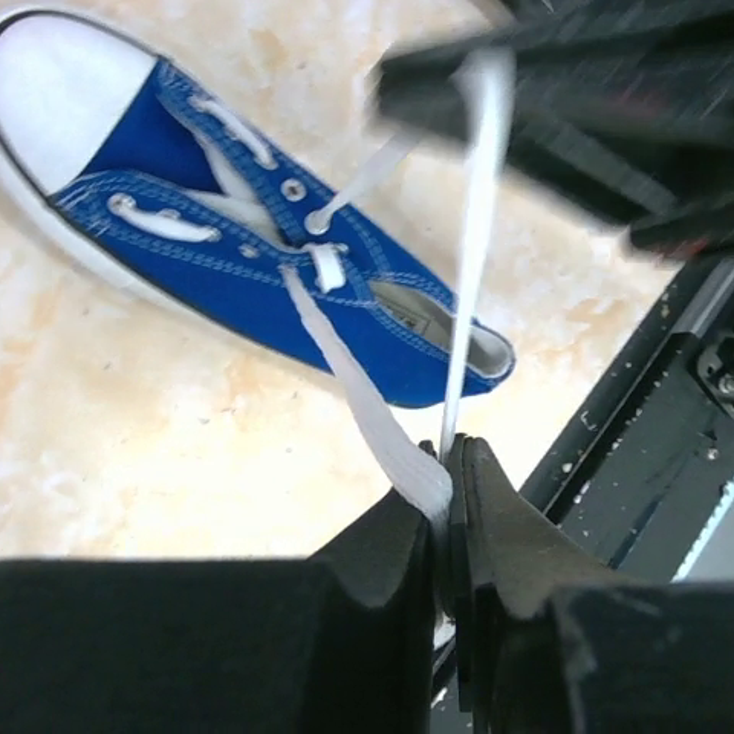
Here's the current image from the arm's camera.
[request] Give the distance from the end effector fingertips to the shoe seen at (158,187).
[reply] The gap from the gripper tips to the shoe seen at (158,187) is around 18.8 centimetres.
